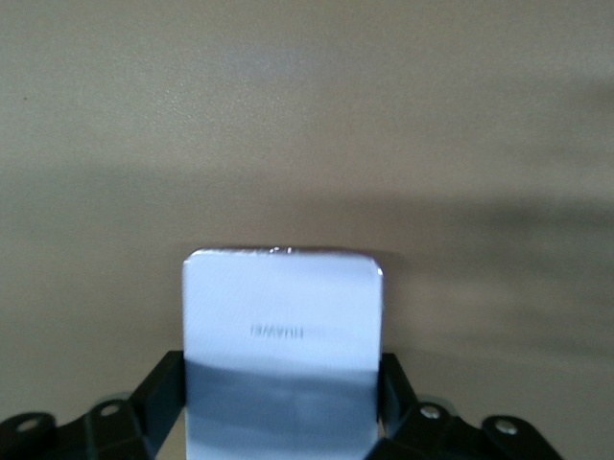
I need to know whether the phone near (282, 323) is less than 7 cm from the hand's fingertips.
Yes.
